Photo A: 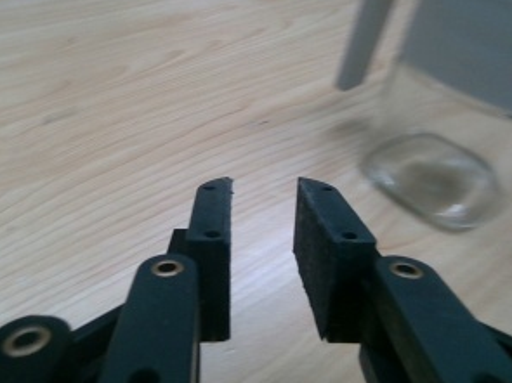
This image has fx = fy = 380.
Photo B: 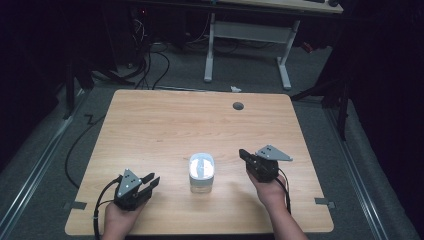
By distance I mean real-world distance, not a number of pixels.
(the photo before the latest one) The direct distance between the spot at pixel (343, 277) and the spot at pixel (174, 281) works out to 0.035 m.
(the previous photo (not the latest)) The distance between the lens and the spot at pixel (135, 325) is 0.055 m.
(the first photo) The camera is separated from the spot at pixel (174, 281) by 0.065 m.
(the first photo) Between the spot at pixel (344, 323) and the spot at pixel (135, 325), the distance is 0.047 m.
